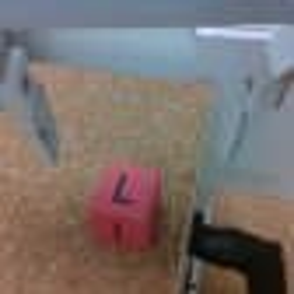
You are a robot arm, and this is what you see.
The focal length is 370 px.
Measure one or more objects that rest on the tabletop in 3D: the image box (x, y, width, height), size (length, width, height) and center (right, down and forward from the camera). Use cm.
1. red letter cube: [88, 161, 73, 87], [3.8, 3.5, 3.7], [-1.0, 3.6, 22.2] cm

